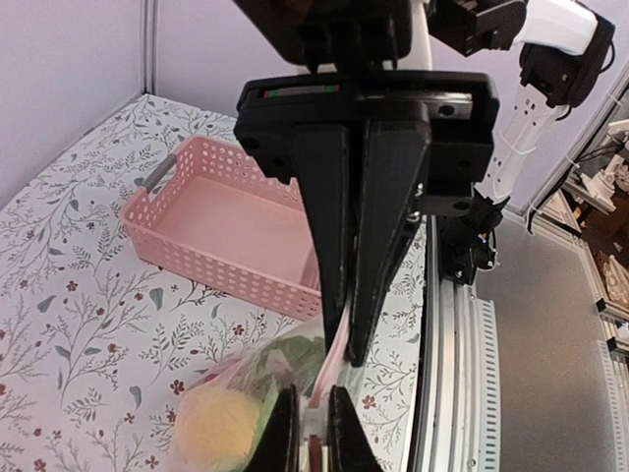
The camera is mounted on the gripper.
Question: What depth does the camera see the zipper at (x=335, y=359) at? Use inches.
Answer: approximately 3.8 inches

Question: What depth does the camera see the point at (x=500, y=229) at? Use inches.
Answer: approximately 26.7 inches

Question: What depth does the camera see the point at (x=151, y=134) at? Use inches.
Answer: approximately 24.0 inches

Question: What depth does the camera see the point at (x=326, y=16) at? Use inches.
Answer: approximately 2.5 inches

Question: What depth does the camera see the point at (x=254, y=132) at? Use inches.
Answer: approximately 4.6 inches

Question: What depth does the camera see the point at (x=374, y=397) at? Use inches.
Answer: approximately 14.8 inches

